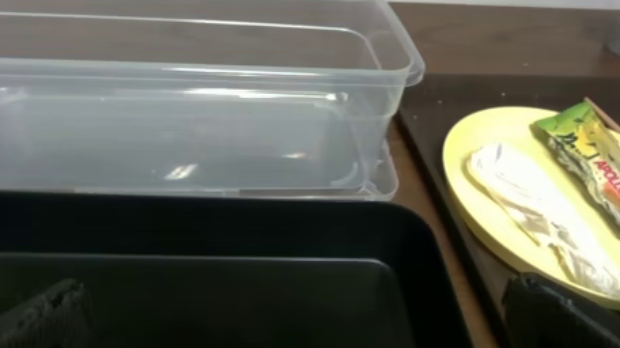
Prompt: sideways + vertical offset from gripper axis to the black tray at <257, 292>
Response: You'd move 2.0 centimeters left and 10.5 centimeters down.

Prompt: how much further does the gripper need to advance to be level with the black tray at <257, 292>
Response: The black tray at <257, 292> is 10.8 centimeters ahead.

